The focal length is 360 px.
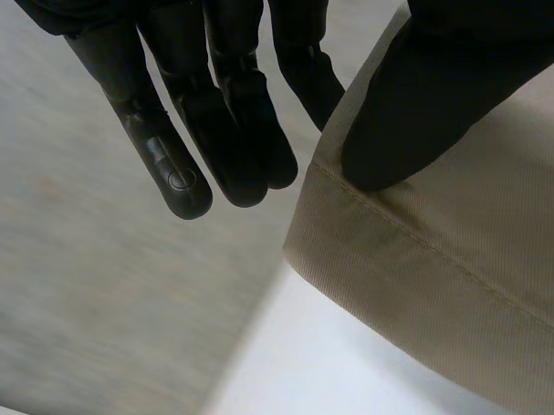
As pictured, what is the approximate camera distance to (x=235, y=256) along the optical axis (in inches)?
25.53

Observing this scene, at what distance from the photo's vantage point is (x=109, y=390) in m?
0.594

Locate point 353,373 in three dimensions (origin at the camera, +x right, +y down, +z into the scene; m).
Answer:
(0.082, 0.178, 0.378)

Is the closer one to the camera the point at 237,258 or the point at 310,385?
the point at 310,385

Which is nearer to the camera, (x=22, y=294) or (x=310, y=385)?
(x=310, y=385)

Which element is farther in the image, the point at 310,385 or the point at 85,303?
the point at 85,303

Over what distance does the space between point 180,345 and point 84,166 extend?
0.340 m

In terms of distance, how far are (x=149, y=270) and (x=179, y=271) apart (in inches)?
1.94

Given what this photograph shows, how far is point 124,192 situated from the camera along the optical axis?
0.588 m

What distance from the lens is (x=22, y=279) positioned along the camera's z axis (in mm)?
549

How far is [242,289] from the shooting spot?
655 millimetres

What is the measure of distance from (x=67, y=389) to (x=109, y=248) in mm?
236

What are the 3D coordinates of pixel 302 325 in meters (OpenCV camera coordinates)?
(0.038, 0.174, 0.526)

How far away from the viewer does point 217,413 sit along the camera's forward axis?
0.617m

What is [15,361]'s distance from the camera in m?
0.552

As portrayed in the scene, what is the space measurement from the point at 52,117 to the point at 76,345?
36.3cm

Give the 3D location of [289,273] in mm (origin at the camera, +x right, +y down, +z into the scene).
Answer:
(24, 122, 665)

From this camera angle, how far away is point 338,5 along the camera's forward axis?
2.251 feet

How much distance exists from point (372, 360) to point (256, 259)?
0.332m

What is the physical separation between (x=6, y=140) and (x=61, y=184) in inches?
3.75

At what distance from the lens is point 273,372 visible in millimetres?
525
